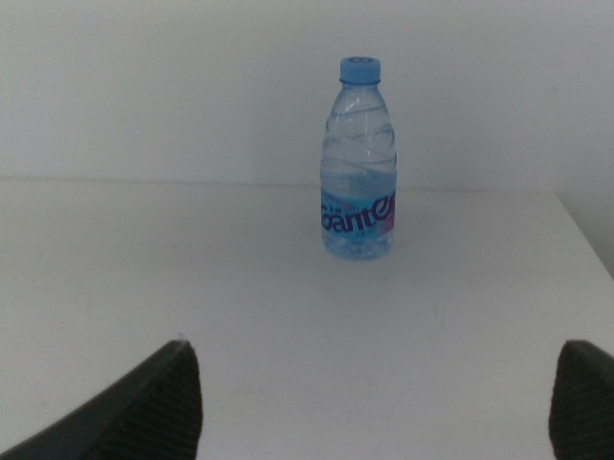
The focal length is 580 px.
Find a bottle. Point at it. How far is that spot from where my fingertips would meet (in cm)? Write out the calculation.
Where the fingertips would meet: at (373, 388), depth ≈ 11.9 cm
Bottle: at (360, 157), depth ≈ 47.5 cm
Forward = object depth − fingertip depth = 47.5 − 11.9 = 35.6 cm
Right of the fingertips ≈ 1.1 cm
Down from the fingertips ≈ -9.4 cm
Straight-line distance = √(forward² + right² + down²) = √(35.6² + 1.1² + (-9.4)²) = 36.8 cm
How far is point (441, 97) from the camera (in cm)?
60.1
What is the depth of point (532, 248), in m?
0.543
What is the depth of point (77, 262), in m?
0.499
